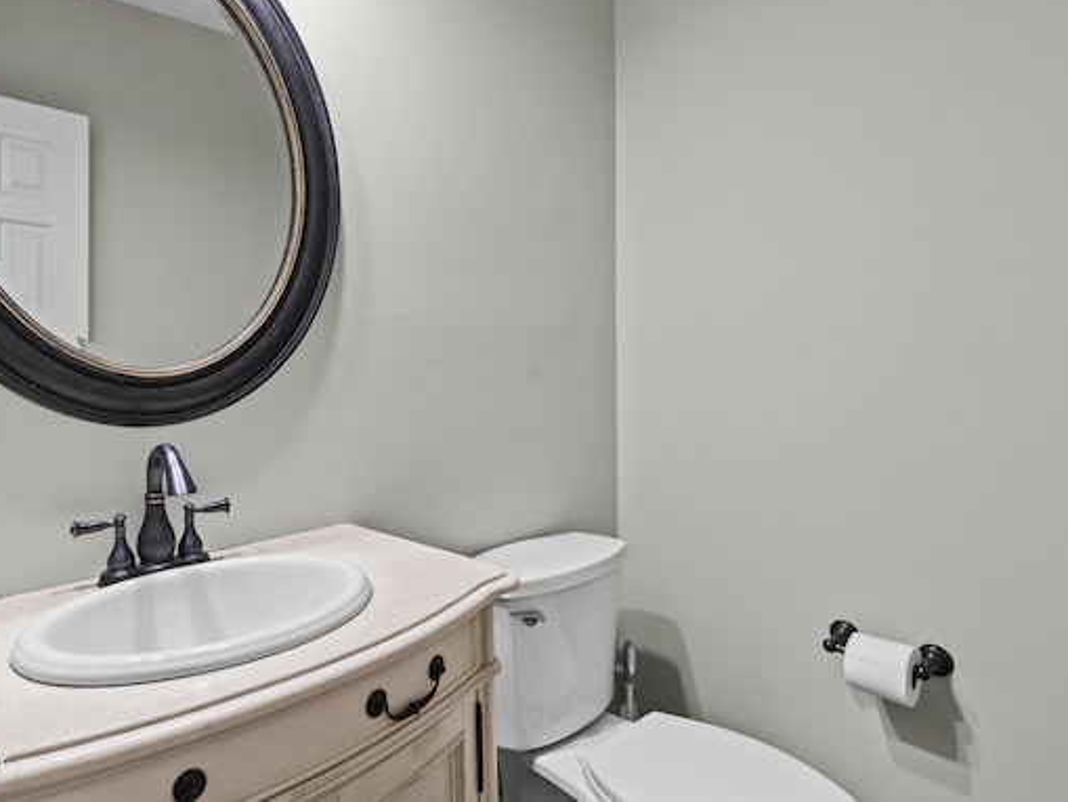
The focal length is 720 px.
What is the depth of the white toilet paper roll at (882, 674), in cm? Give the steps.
Edges: (842, 661), (922, 682)
Real size ≈ 16.6 cm
Apparent size = √((922 − 842)² + (682 − 661)²) = 83 px
Distance from the camera = focal length × real size / apparent size = 720 × 16.6 / 83 = 144.0 cm
